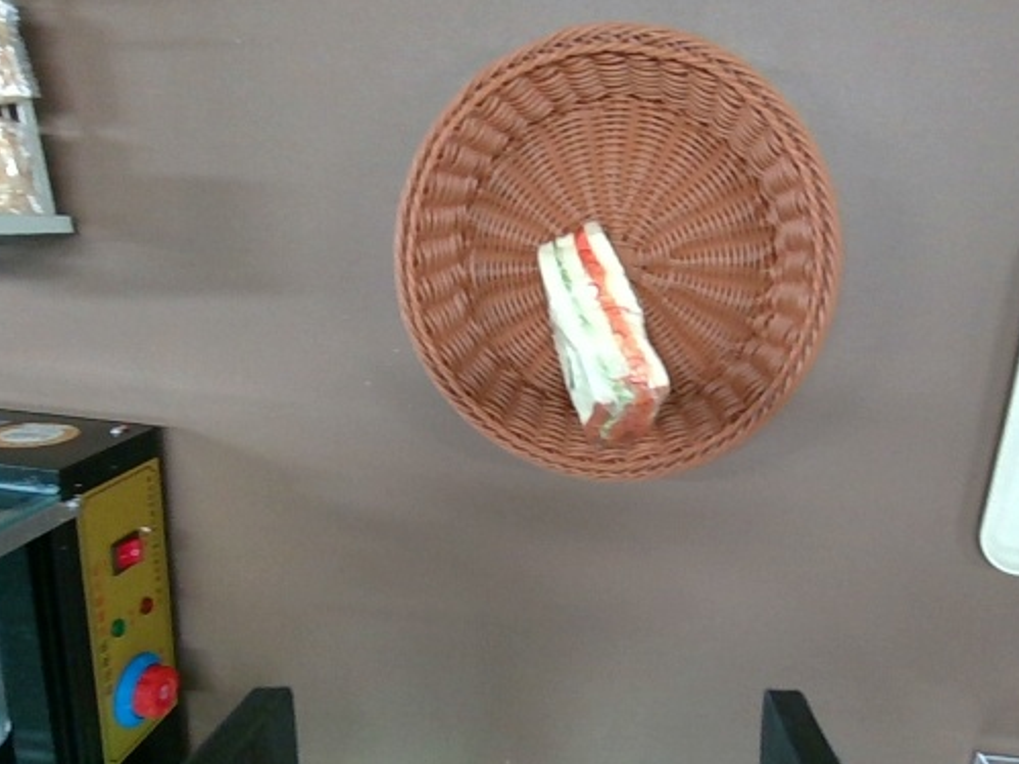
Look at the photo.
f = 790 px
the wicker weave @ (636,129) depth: 53.7 centimetres.
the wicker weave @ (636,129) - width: 29.1 centimetres.
